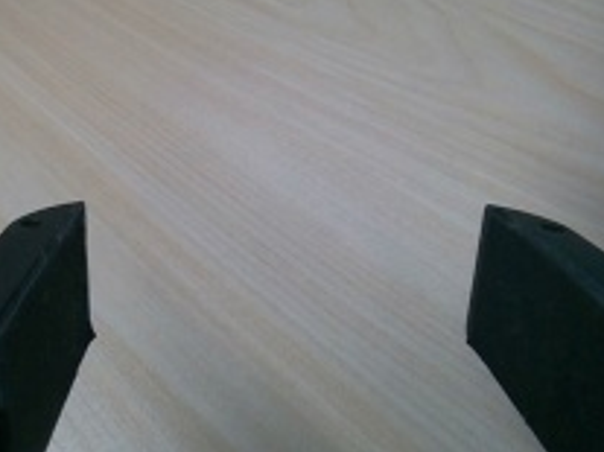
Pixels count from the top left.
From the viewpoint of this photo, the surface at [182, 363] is 153 mm away.
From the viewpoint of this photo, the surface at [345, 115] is 195 mm away.
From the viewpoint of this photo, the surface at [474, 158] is 183 mm away.
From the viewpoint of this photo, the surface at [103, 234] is 175 mm away.
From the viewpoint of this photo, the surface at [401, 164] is 184 mm away.
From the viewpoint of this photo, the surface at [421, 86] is 200 mm away.
